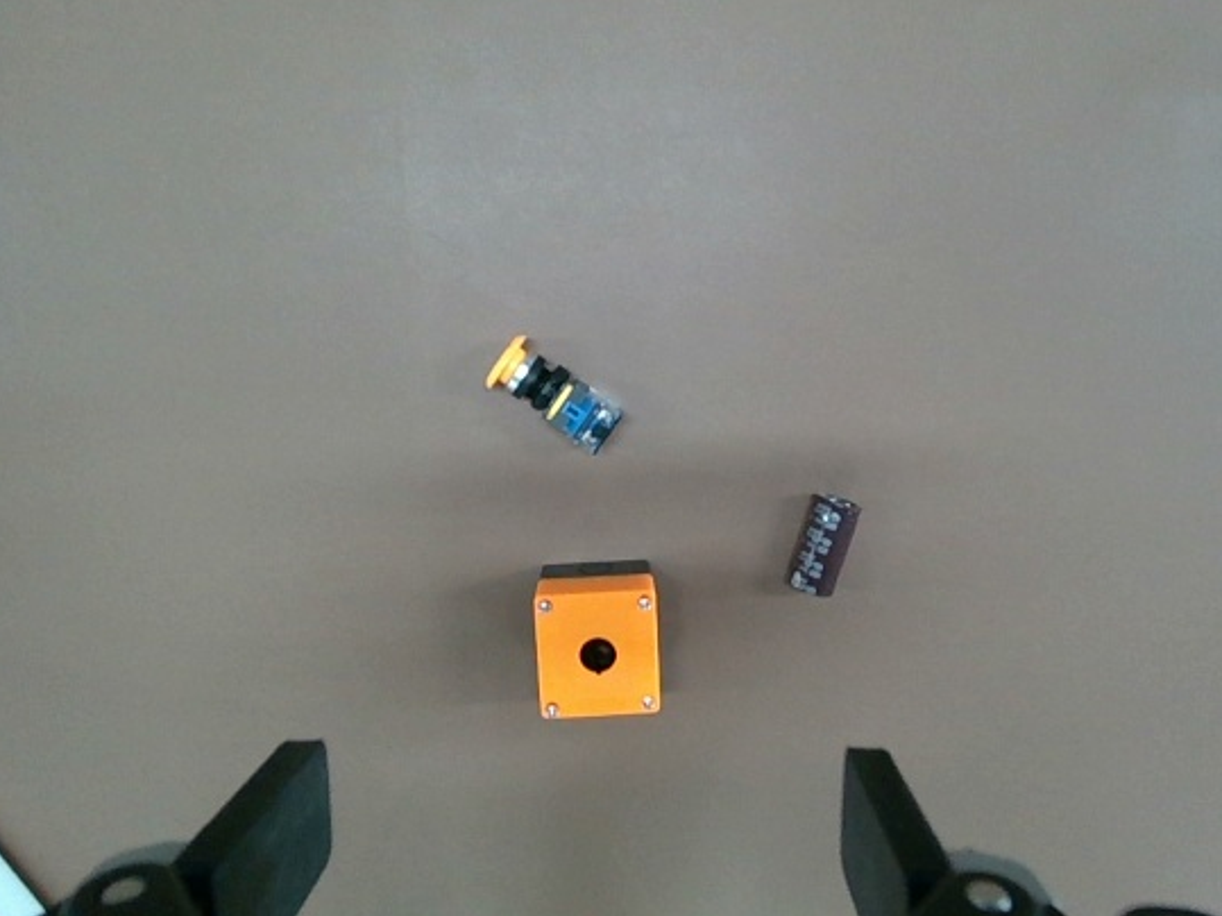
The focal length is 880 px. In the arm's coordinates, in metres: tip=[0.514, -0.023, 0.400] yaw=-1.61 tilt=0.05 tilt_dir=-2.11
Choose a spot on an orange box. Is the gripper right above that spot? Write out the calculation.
Orange box: pixel (597, 638)
Going straight down, the gripper lands at: (601, 456)
Gap right in the image: about -0.003 m
Gap up in the image: about -0.103 m
Image right, in the arm's axes = (cos(yaw), sin(yaw)) = (cos(-1.61), sin(-1.61)) = (-0.039, -0.999)
Image up, in the arm's axes = (-sin(yaw), cos(yaw)) = (0.999, -0.039)
Move = gap right * image right + gap up * image up = -0.003 * (-0.039, -0.999) + (-0.103) * (0.999, -0.039) = (-0.103, 0.007) m
New position = tip + move = (0.514, -0.023) + (-0.103, 0.007) = (0.411, -0.016) m
Distance to move = sqrt((-0.103)^2 + 0.007^2) = 0.103 m
Lined up (within 0.02 m)? 0.103 >= 0.02, so no
